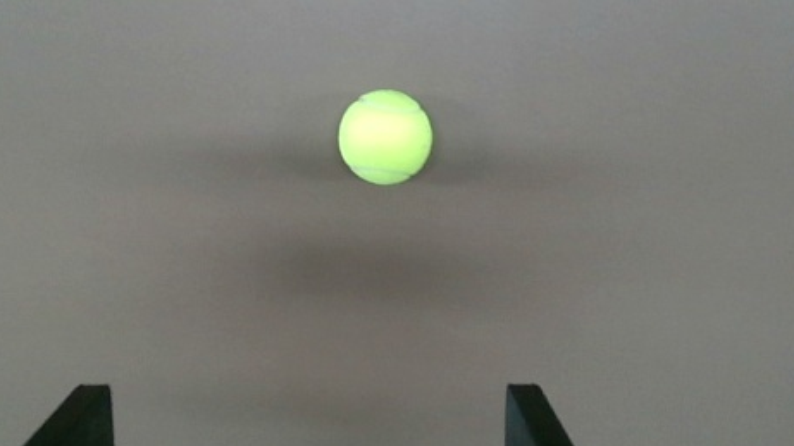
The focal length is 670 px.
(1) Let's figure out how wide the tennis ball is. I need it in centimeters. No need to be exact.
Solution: About 7 cm.
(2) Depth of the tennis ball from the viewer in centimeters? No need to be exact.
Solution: About 45 cm.
